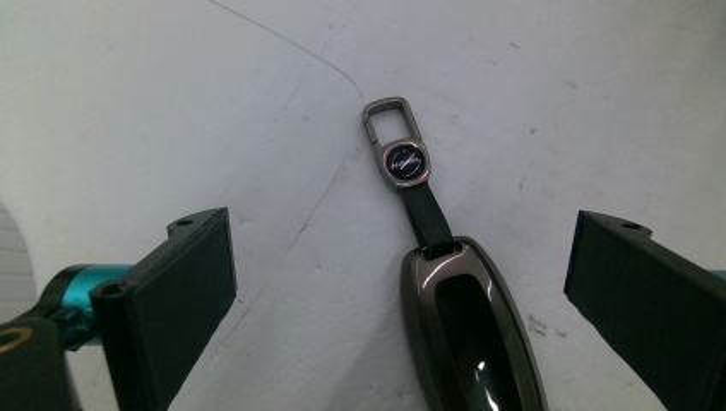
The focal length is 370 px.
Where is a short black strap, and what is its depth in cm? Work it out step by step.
Pixel: (430, 225)
Edges: (414, 226), (442, 215)
Size in the image = sqrt((442 - 414)^2 + (226 - 215)^2) = 30 px
Physical size ≈ 1.2 cm
Distance from the camera = focal length * physical size / size in the image = 370 * 1.2 / 30 = 14.8 cm
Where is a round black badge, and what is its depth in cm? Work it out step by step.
Pixel: (404, 158)
Edges: (386, 162), (425, 162)
Size in the image = 425 - 386 = 39 px
Physical size ≈ 1.6 cm
Distance from the camera = focal length * physical size / size in the image = 370 * 1.6 / 39 = 15.2 cm
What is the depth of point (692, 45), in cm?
17.8
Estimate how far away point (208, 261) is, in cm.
8.4
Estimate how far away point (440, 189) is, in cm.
15.7
